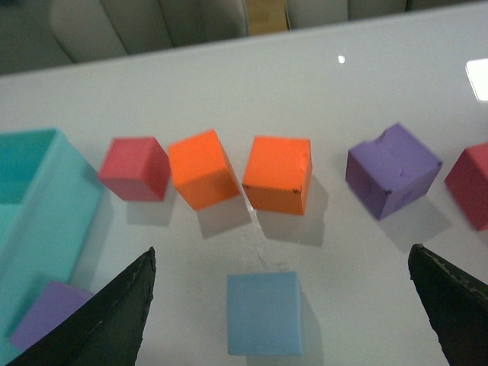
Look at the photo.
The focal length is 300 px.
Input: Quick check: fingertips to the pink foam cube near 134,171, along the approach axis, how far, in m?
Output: 0.231 m in the pointing direction.
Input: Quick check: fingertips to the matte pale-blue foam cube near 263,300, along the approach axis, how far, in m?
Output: 0.087 m in the pointing direction.
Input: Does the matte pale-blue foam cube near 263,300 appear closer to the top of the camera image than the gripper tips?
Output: No.
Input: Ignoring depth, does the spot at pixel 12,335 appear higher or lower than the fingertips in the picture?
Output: In the picture, the spot at pixel 12,335 appears lower than the fingertips.
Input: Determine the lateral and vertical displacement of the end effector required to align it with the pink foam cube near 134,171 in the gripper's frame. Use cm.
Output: Shift 13.4 cm to the left and 8.9 cm down.
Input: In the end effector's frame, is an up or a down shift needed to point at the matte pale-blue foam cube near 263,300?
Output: You'd move down.
